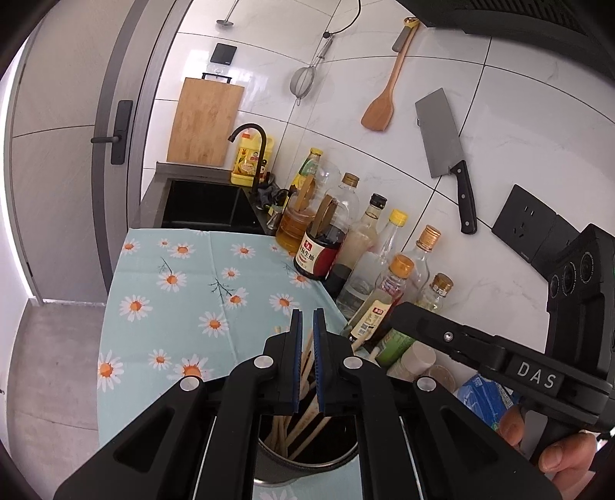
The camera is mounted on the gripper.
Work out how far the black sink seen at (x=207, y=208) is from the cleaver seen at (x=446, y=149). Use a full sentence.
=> The estimated distance from the cleaver seen at (x=446, y=149) to the black sink seen at (x=207, y=208) is 91.0 cm.
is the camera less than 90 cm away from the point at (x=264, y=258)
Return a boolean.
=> true
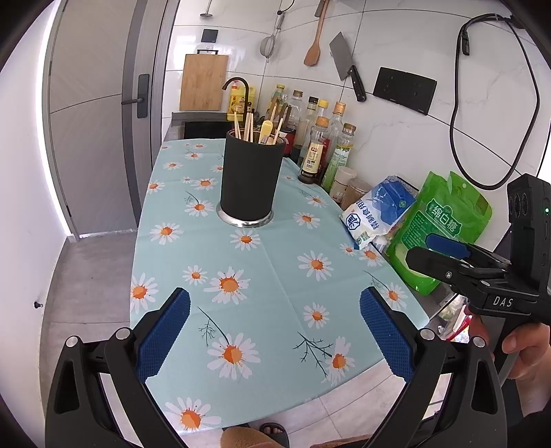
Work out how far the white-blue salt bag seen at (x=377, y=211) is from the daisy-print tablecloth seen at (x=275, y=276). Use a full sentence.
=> The estimated distance from the daisy-print tablecloth seen at (x=275, y=276) to the white-blue salt bag seen at (x=377, y=211) is 27.1 cm.
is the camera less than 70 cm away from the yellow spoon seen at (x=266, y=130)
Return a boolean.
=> true
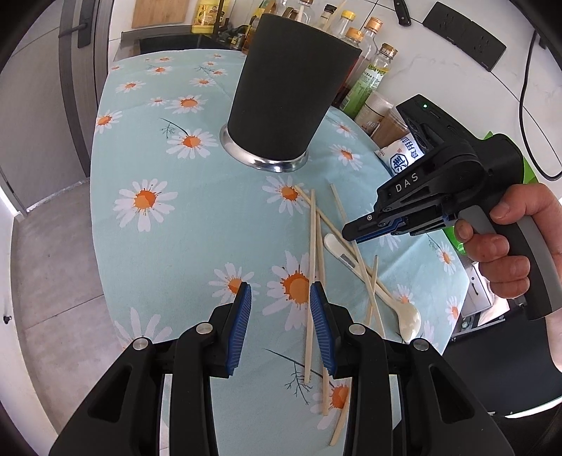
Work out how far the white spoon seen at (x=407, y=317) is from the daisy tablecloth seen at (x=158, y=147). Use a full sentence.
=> The estimated distance from the daisy tablecloth seen at (x=158, y=147) to the white spoon seen at (x=407, y=317) is 33.4 cm.
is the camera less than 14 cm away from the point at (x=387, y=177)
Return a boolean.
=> false
